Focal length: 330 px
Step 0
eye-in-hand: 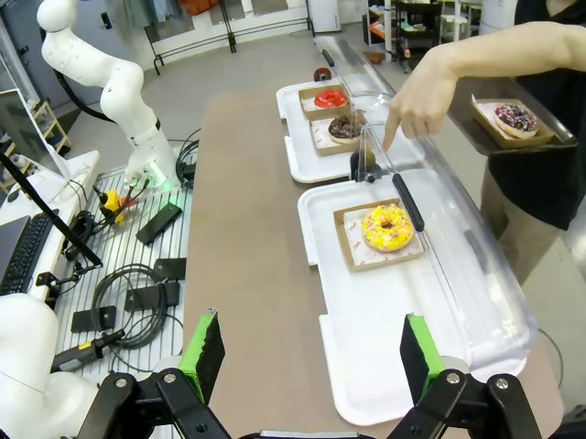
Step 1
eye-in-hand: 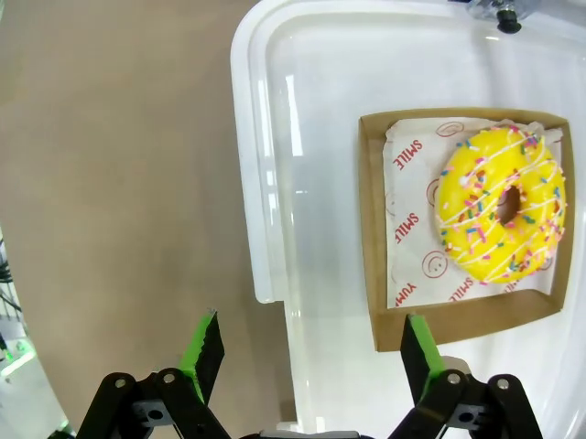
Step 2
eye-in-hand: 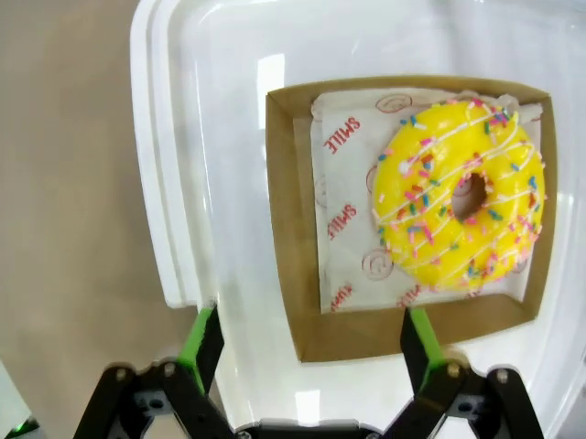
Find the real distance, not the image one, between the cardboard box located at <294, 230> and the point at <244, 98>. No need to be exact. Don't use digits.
Seventy-one millimetres
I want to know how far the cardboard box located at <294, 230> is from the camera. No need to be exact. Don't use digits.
One hundred sixty-two millimetres
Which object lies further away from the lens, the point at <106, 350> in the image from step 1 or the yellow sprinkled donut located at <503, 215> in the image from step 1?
The point at <106, 350> in the image from step 1
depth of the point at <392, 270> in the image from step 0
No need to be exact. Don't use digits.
Five hundred sixty-two millimetres
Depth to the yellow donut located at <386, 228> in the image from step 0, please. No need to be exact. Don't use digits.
Six hundred nine millimetres
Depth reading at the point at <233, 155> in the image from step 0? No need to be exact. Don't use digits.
Eight hundred forty-two millimetres
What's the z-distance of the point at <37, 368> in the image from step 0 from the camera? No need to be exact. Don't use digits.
Three hundred sixteen millimetres
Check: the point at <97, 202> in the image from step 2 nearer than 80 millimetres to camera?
Nope
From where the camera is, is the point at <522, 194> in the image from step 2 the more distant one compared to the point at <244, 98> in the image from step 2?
Nope
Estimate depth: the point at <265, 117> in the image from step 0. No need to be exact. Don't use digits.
Nine hundred thirty-three millimetres
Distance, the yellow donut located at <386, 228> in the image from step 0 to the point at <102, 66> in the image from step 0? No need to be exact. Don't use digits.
Eight hundred fifty-seven millimetres
